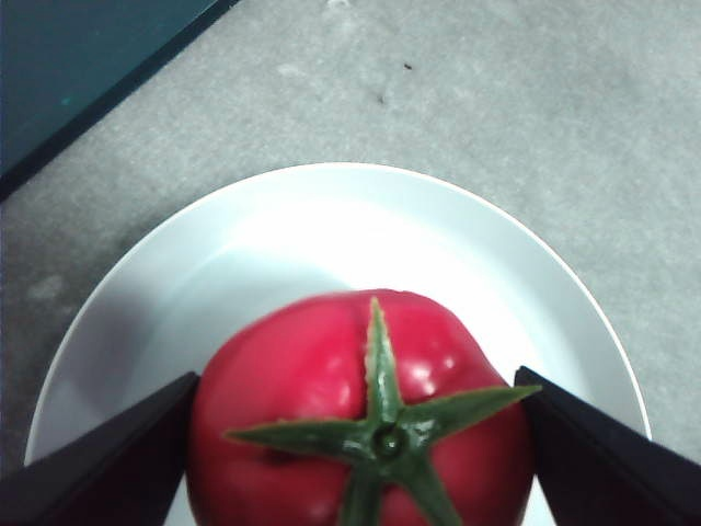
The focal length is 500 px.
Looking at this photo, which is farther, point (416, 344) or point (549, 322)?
point (549, 322)

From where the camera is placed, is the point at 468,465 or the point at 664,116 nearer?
the point at 468,465

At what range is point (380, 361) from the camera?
106 millimetres

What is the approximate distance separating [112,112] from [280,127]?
0.210 feet

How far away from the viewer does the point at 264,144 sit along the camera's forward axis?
0.655 feet

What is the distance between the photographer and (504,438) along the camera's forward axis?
0.111 meters

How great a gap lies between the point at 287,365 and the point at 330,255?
79 mm

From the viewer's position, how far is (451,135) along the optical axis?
0.720 feet

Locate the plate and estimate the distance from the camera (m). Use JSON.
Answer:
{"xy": [219, 252], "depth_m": 0.172}

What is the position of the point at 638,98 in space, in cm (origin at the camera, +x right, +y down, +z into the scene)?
(14.0, -8.3, 25.0)

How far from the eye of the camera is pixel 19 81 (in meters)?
0.184

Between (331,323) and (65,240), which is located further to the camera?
(65,240)

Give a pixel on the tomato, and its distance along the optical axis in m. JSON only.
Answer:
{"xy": [362, 426], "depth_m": 0.099}

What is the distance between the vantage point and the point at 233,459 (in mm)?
103

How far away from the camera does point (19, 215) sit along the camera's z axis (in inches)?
6.76

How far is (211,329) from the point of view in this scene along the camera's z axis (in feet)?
0.543

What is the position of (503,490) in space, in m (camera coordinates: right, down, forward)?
(0.031, 0.048, 0.106)

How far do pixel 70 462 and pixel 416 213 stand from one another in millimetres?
138

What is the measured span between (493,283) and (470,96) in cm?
9.3
